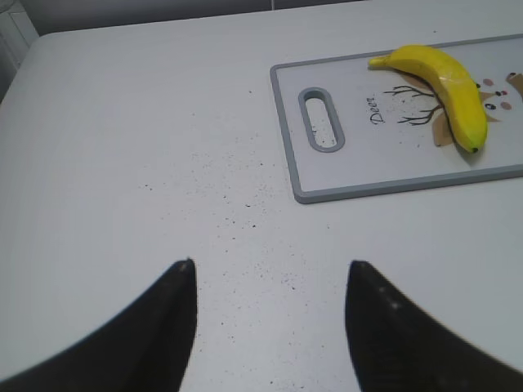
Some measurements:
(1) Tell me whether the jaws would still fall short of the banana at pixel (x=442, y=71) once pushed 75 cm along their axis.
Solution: no
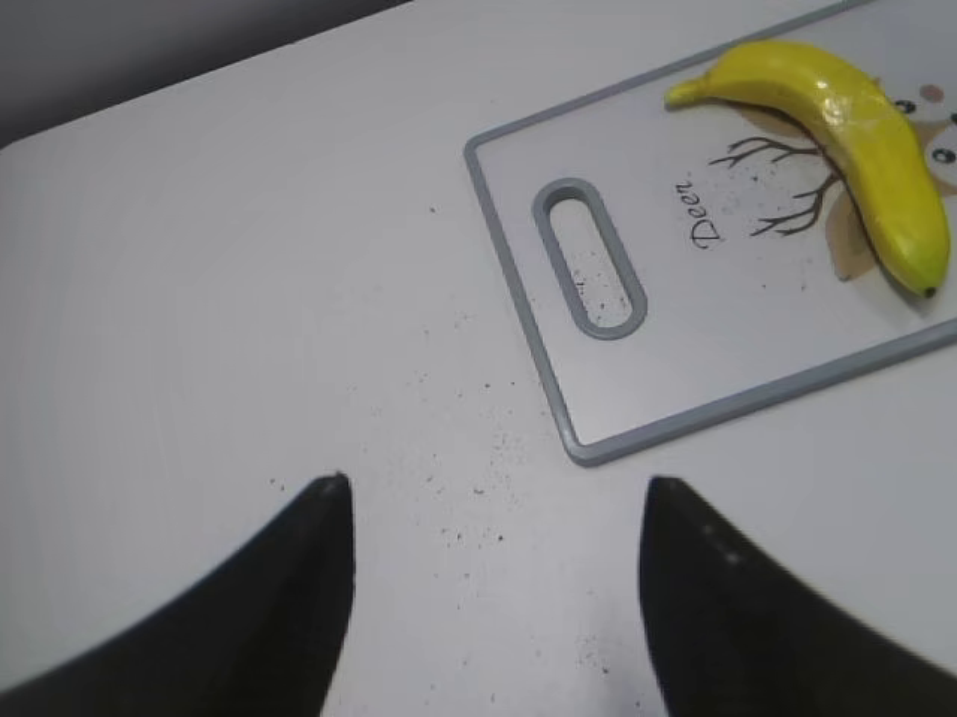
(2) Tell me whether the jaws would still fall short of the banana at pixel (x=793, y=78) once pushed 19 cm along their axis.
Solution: yes
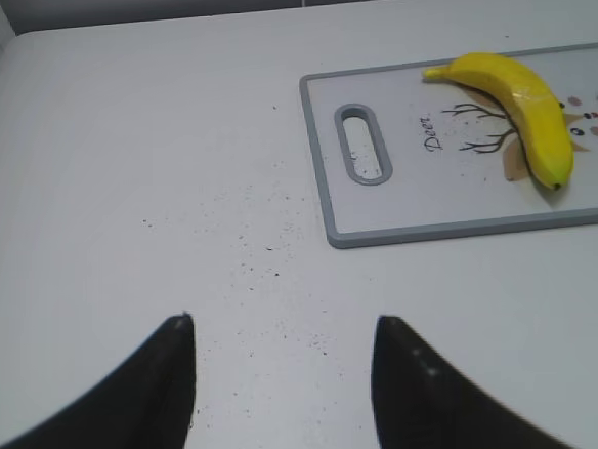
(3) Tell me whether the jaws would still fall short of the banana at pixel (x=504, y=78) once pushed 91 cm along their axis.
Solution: no
